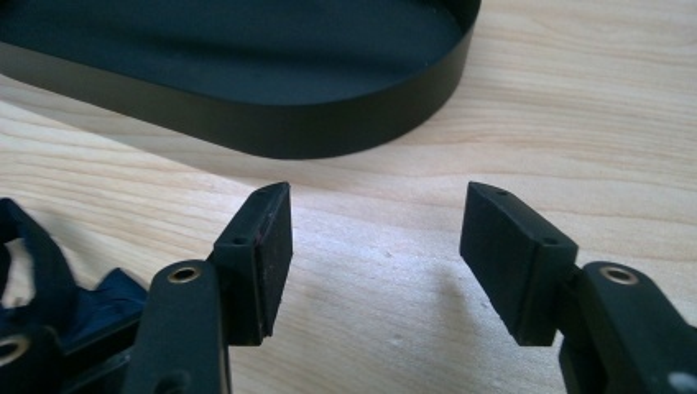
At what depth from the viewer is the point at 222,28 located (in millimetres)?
199

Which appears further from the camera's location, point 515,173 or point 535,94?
point 535,94

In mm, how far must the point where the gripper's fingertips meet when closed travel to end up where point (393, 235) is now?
17

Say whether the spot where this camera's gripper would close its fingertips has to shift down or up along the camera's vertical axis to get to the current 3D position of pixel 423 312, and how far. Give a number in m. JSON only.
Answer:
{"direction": "down", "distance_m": 0.030}

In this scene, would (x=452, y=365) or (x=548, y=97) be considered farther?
(x=548, y=97)

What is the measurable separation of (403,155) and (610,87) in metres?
0.102

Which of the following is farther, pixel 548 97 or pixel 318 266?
pixel 548 97

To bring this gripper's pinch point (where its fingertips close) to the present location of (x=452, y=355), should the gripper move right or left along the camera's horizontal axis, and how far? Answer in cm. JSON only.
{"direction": "right", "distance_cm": 2.2}

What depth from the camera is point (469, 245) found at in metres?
0.095

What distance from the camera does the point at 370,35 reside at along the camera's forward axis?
7.35 inches

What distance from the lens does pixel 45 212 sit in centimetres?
14.0

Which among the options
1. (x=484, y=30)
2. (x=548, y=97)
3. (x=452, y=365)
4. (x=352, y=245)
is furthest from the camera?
(x=484, y=30)

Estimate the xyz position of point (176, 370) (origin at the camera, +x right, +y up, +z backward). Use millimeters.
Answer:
(-22, -23, -46)

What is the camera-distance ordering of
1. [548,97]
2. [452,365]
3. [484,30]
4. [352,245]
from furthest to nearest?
[484,30] > [548,97] > [352,245] > [452,365]

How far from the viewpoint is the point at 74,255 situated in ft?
0.424

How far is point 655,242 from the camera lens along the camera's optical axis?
0.119 m

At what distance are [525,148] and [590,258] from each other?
49 millimetres

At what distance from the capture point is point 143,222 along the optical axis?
0.443 feet

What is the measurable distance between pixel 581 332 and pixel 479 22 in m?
0.179

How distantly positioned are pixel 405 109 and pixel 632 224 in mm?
89

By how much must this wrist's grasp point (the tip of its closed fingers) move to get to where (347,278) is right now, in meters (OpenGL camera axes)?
(-0.009, -0.021, -0.006)

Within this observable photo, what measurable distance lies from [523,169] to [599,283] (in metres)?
0.085

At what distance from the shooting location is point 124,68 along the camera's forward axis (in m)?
0.185

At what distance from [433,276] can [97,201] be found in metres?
0.133

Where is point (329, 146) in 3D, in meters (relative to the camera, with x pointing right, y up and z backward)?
(-0.007, 0.019, -0.140)

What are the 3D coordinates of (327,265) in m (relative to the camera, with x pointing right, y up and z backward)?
(-0.007, -0.023, -0.122)

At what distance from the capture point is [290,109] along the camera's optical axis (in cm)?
12.2
